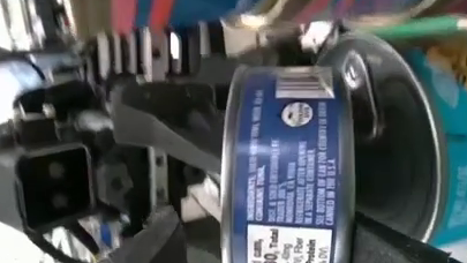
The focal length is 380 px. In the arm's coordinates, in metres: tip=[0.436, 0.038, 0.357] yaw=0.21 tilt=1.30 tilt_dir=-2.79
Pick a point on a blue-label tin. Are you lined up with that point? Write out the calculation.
Blue-label tin: at (286, 183)
Going straight down, the gripper lands at: (396, 202)
Error right in the picture: about 0.007 m (measured parallel to the ground, though from here the point appears left of the landing spot)
Error up in the picture: about 0.018 m
Picture right, in the arm's axes = (cos(yaw), sin(yaw)) = (cos(0.21), sin(0.21)) = (0.978, 0.208)
Picture up, in the arm's axes = (-sin(yaw), cos(yaw)) = (-0.208, 0.978)
Move = error right * picture right + error up * picture up = 0.007 * (0.978, 0.208) + 0.018 * (-0.208, 0.978) = (0.003, 0.019) m
Target = tip + move = (0.436, 0.038) + (0.003, 0.019) = (0.439, 0.057) m
Distance to move = sqrt(0.003^2 + 0.019^2) = 0.019 m
Lined up (within 0.02 m)? 0.019 < 0.02, so yes
